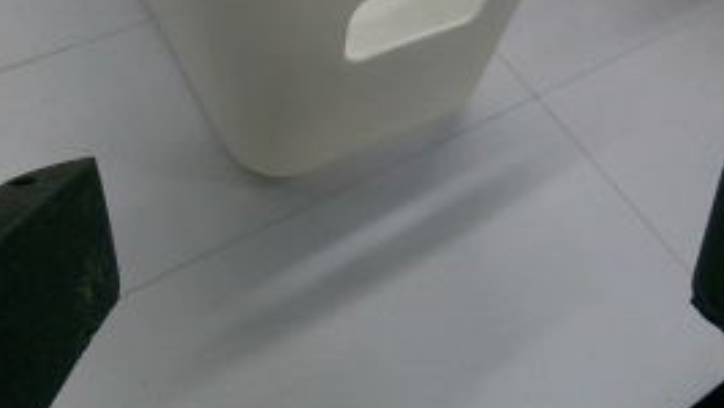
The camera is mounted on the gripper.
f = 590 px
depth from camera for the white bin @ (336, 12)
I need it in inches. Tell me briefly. The white bin @ (336, 12) is at a depth of 4.9 inches.
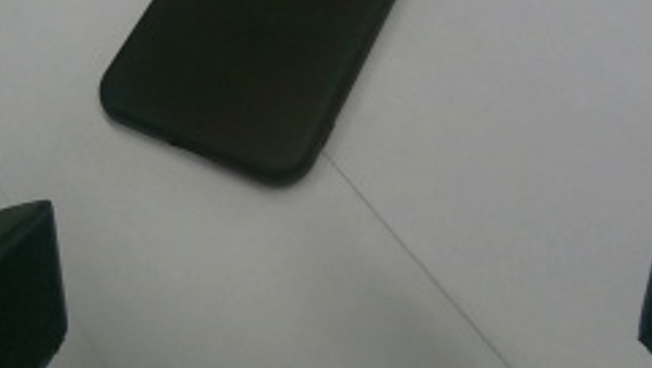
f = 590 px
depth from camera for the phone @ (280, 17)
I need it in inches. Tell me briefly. The phone @ (280, 17) is at a depth of 7.8 inches.
